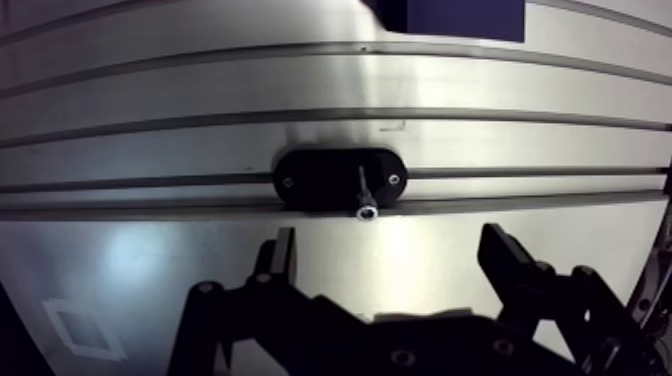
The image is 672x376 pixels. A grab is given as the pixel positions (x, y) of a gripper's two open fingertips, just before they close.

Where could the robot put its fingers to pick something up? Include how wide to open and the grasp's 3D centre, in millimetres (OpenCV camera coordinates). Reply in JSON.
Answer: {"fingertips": [[339, 190], [385, 191]], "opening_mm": 35, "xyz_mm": [30, -1, 284]}

